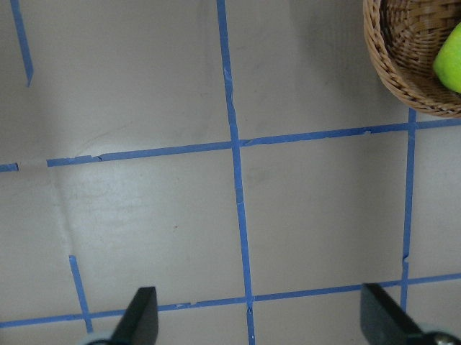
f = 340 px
- claw alignment to the apple (centimeters; use signs: + is right and up): +22.2, +15.2
- depth reading for the apple (centimeters): 36.2
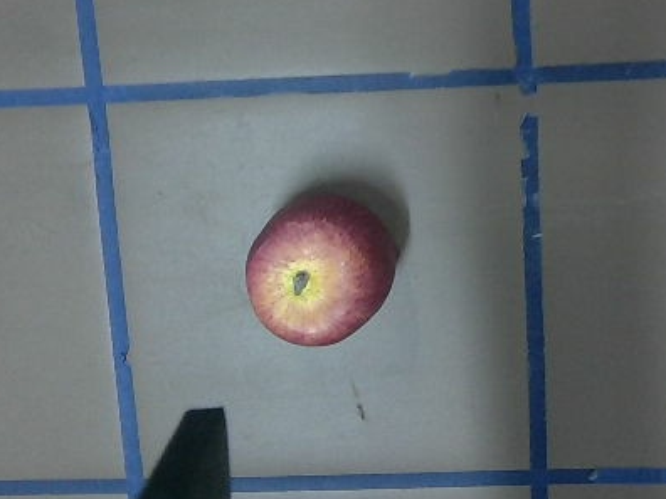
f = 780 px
- depth reading for the apple @ (x=322, y=257) (centimeters): 38.8
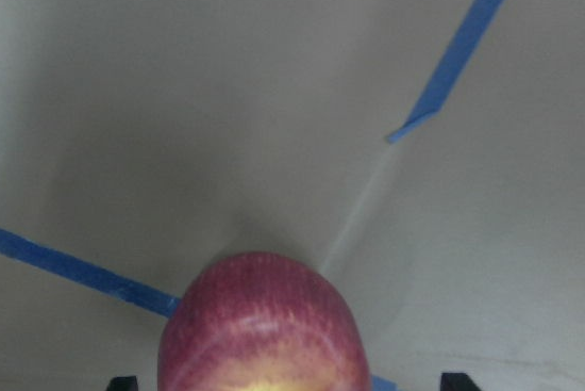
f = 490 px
- depth reading for the apple (centimeters): 14.6
